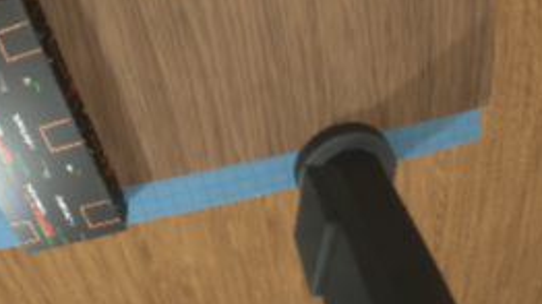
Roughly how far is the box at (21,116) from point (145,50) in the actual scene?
Around 10.5 centimeters.
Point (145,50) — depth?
Around 40.5 centimeters.
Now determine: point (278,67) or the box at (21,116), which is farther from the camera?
Point (278,67).
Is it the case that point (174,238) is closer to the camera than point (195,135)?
No.
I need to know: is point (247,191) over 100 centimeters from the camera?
No.
